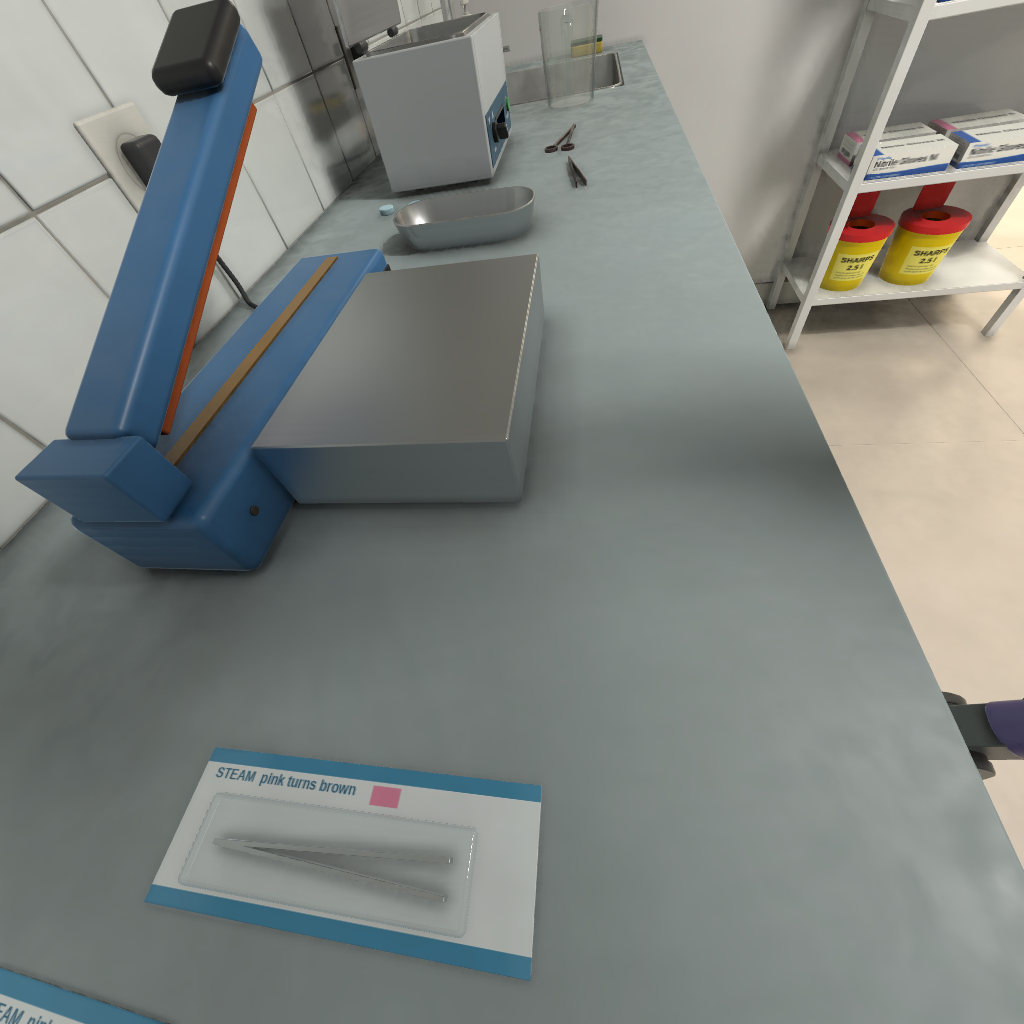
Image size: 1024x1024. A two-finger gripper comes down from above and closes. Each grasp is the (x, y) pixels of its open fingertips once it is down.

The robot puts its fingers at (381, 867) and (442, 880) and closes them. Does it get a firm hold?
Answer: No

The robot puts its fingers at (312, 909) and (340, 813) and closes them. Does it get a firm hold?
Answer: Yes

